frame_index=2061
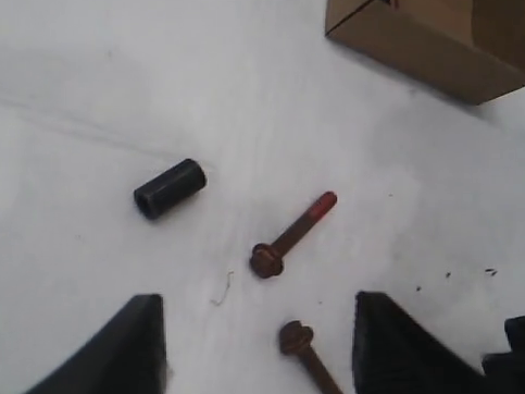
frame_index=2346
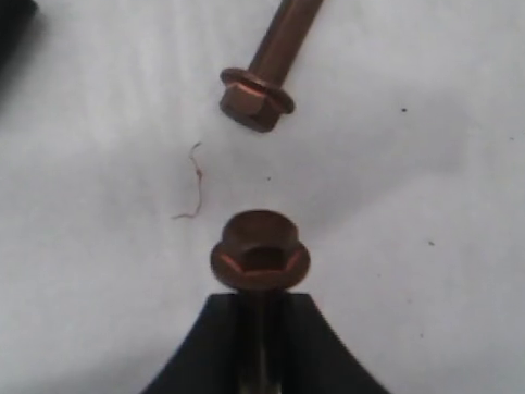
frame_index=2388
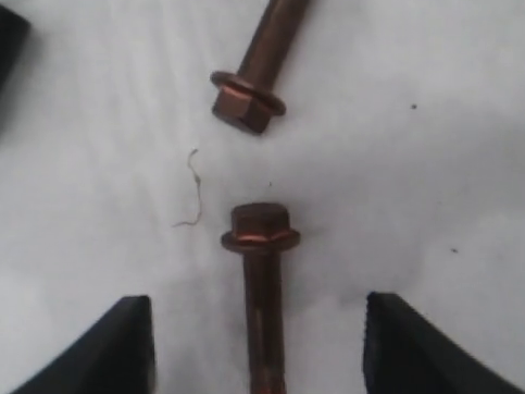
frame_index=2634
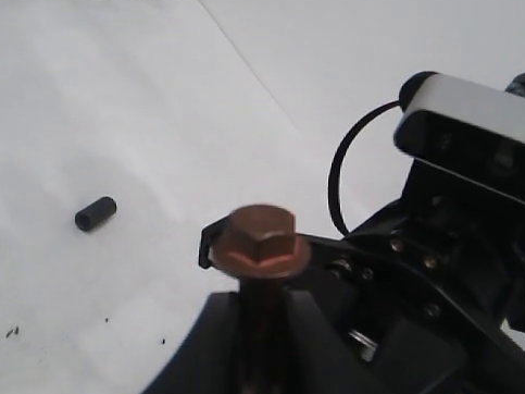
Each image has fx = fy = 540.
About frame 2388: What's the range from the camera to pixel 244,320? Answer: Relative to the camera, pixel 244,320 sits at a depth of 15.2 cm.
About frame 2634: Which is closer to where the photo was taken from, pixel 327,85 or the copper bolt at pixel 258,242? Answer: Out of pixel 327,85 and the copper bolt at pixel 258,242, closest to the camera is the copper bolt at pixel 258,242.
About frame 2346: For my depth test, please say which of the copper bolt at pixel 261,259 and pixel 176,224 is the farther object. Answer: In terms of distance to the camera, between the copper bolt at pixel 261,259 and pixel 176,224 the larger belongs to pixel 176,224.
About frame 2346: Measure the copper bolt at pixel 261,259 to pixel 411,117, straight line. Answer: Measured in 3D, the distance from the copper bolt at pixel 261,259 to pixel 411,117 is 8.1 cm.
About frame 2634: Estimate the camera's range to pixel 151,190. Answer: The range from the camera to pixel 151,190 is 51.3 cm.
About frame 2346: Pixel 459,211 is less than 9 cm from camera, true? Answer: No
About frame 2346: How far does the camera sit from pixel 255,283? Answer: The camera's distance to pixel 255,283 comes out to 10.2 cm.
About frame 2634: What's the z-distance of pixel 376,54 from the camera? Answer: The estimated depth of pixel 376,54 from the camera is 74.0 cm.
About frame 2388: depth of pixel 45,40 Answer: The camera's distance to pixel 45,40 comes out to 13.6 cm.
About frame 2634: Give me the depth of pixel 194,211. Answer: In camera coordinates, pixel 194,211 has a depth of 53.9 cm.
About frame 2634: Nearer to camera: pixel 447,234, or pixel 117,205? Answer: Pixel 447,234 and pixel 117,205 differ in depth, and the closer of them is pixel 447,234.
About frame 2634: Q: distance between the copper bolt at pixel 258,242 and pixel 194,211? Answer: From the copper bolt at pixel 258,242 to pixel 194,211 it is 44.3 cm.
